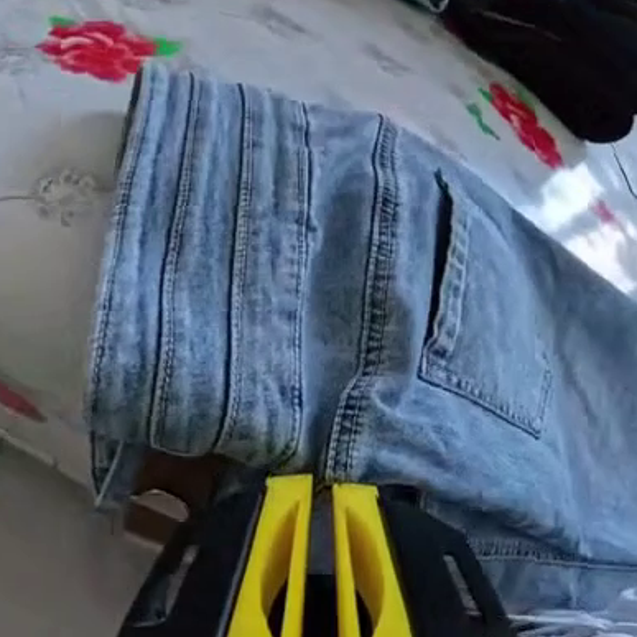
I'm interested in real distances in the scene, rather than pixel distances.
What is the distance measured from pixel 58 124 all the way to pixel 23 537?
1041mm

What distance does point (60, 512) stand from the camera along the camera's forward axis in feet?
3.229

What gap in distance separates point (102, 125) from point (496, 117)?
24.91 inches

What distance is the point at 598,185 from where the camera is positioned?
3.032 feet

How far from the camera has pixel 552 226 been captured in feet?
2.192

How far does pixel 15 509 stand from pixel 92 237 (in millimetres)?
1022

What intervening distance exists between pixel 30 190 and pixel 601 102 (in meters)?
1.079

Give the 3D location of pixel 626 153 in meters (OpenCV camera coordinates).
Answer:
(0.951, -0.604, 1.301)

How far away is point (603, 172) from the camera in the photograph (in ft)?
3.292

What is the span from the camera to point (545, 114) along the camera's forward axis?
920 mm

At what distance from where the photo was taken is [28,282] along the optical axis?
0.264 m

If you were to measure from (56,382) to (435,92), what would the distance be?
2.007 feet

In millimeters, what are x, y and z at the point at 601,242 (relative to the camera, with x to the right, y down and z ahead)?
(510, -173, 778)

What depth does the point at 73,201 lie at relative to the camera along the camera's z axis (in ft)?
0.933

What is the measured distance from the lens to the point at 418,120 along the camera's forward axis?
57.2 cm

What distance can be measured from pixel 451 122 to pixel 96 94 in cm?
45.8

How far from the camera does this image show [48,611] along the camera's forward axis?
0.848 meters

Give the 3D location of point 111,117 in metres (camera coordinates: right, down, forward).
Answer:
(-0.152, -0.162, 0.330)
